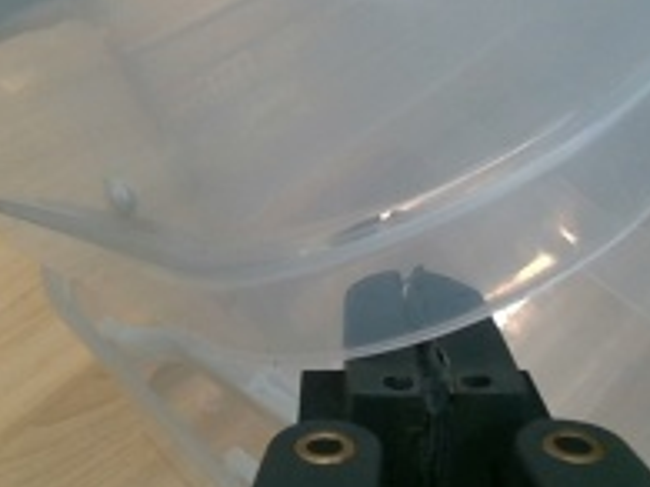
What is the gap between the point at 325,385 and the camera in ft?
0.307

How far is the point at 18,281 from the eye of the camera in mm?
327

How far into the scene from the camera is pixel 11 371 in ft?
0.978

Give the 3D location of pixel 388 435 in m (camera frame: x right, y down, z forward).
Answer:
(0.007, 0.022, 0.081)

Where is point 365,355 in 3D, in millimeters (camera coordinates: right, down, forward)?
(5, 14, 93)

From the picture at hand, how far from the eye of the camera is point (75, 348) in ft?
0.999

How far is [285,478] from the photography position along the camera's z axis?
0.068m

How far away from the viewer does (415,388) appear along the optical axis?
83 mm

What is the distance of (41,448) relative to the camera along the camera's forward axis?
0.909 ft

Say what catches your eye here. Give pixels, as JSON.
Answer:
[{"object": "lid", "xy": [375, 105]}]

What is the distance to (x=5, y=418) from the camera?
0.285 metres
